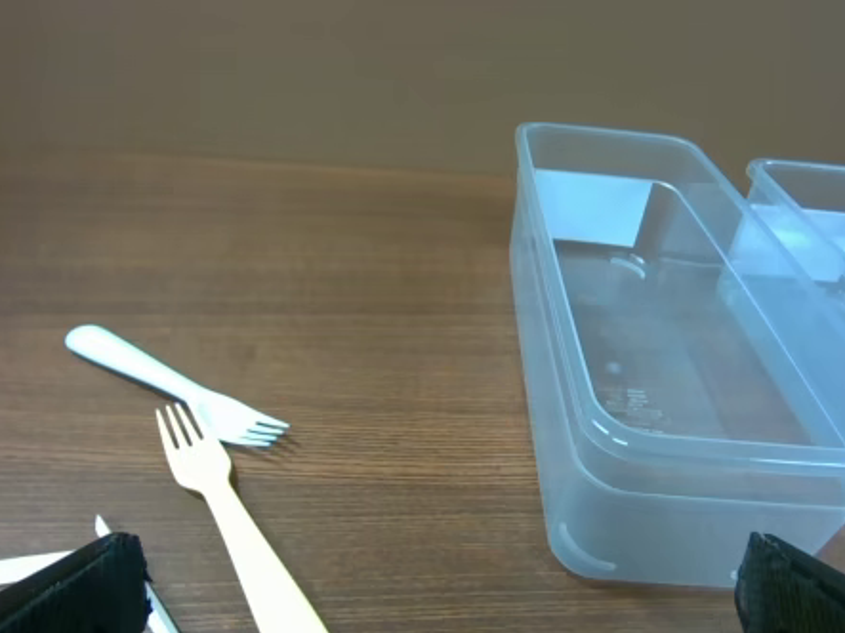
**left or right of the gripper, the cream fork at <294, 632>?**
left

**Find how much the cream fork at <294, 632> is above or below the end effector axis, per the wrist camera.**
down: 13.4 centimeters

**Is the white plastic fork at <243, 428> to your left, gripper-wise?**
yes

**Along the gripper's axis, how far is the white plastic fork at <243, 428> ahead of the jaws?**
19.7 centimeters

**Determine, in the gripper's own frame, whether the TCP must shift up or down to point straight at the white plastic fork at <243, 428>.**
down

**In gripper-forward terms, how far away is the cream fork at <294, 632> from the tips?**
9.5 centimeters

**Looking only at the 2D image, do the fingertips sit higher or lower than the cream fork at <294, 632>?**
higher

